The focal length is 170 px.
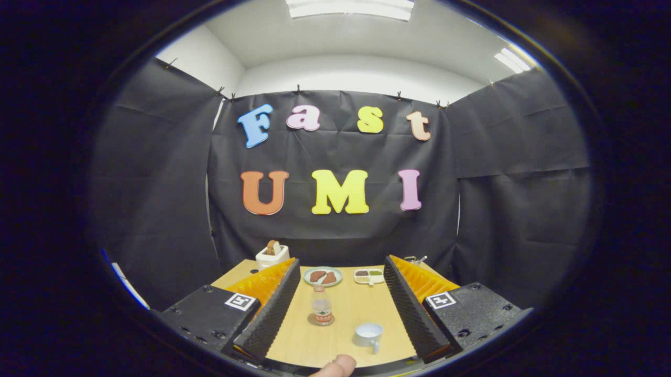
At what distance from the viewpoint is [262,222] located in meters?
0.952

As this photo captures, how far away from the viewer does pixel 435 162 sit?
1102 mm

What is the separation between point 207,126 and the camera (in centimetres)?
78.5

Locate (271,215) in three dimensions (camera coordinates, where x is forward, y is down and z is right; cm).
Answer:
(96.2, 14.0, -41.9)

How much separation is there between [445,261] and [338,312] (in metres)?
1.036

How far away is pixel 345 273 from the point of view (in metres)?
0.835

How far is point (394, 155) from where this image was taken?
41.71 inches

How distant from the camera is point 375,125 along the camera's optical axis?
1065 millimetres

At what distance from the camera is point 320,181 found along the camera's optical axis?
1014 mm

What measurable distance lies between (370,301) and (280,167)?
94.1 centimetres

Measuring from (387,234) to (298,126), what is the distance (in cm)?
97.8

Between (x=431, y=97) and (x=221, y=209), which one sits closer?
(x=221, y=209)

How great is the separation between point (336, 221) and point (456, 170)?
987 mm

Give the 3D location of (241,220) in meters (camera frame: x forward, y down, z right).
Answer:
(0.934, 0.183, -0.619)

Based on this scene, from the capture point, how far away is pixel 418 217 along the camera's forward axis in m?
1.069
